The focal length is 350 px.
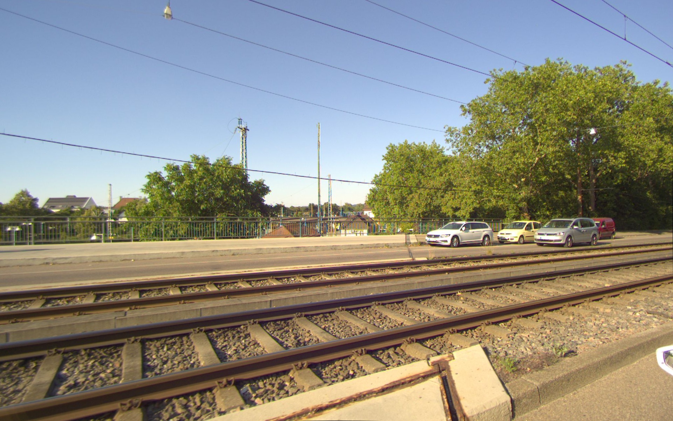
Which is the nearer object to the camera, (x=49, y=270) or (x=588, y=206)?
(x=49, y=270)

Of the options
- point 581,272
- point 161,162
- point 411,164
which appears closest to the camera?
point 581,272

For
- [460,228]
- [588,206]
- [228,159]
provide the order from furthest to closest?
[588,206] > [228,159] > [460,228]

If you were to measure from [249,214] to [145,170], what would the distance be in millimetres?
7238

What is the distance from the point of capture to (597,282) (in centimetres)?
647

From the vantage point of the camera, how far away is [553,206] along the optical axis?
37498 mm

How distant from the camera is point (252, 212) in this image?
23012mm

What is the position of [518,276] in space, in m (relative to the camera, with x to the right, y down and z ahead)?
(3.91, 1.33, 7.52)

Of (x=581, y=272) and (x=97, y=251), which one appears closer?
(x=581, y=272)

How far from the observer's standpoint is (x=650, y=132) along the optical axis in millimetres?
36278

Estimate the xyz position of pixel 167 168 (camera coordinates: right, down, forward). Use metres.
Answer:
(-10.89, -2.67, 21.81)

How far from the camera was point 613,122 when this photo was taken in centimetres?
3705

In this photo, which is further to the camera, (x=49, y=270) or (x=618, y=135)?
(x=618, y=135)

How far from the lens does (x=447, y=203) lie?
32.5 metres

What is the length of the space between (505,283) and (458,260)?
3403mm

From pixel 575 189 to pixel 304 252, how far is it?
128 ft

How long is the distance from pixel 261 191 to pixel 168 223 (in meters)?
7.31

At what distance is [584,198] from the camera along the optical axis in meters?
43.0

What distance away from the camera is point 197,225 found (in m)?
23.2

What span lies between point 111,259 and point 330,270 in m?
8.33

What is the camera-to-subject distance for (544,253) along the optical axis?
12.8 meters

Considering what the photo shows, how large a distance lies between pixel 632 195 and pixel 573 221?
3362cm

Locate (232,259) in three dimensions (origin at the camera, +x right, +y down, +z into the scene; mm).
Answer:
(-3594, 1516, 11693)
